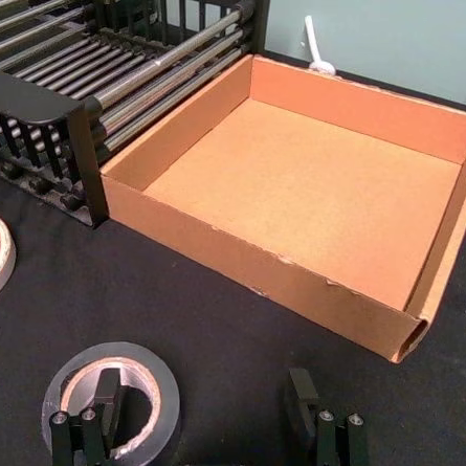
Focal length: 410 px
Width-wise, the brown box at (251, 267) comes in at 20 cm.
Relative to the camera, the brown box at (251, 267) sits at a depth of 23 cm.
The depth of the silver tape at (160, 398) is 19 cm.
